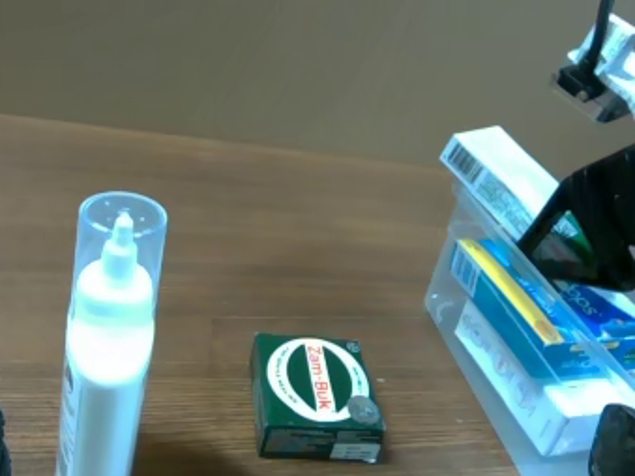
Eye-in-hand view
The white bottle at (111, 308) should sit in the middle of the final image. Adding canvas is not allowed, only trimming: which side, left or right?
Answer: right
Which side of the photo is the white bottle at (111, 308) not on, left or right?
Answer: right
